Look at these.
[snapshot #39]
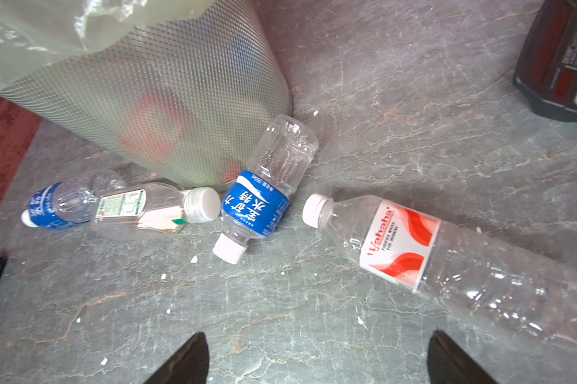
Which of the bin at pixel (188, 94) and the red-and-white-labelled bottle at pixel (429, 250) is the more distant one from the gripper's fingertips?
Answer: bin
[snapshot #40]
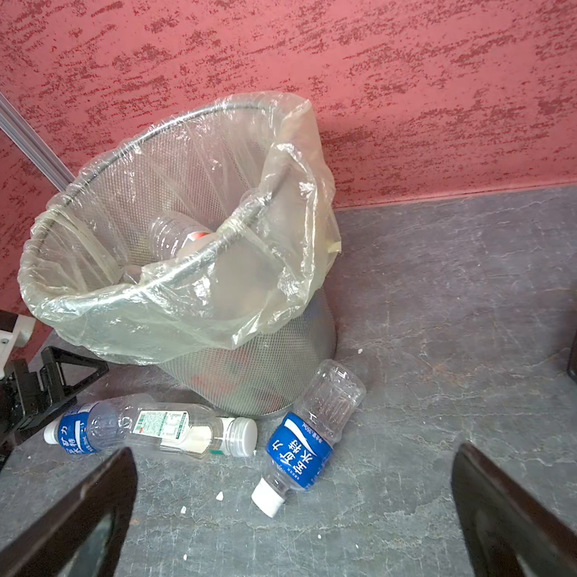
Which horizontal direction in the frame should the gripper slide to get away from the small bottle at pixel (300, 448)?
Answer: left
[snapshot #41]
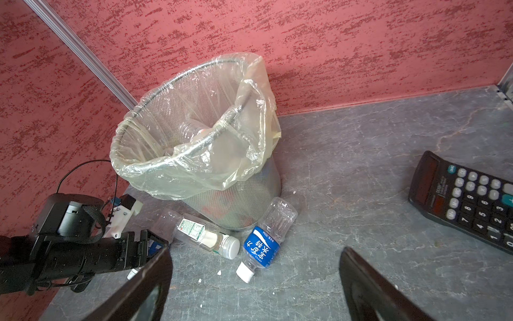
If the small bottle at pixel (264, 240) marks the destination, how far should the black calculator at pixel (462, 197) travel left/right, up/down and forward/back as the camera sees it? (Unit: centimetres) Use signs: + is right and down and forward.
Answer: (-33.6, 8.3, 3.6)
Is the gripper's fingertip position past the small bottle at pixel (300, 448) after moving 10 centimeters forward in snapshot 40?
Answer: No
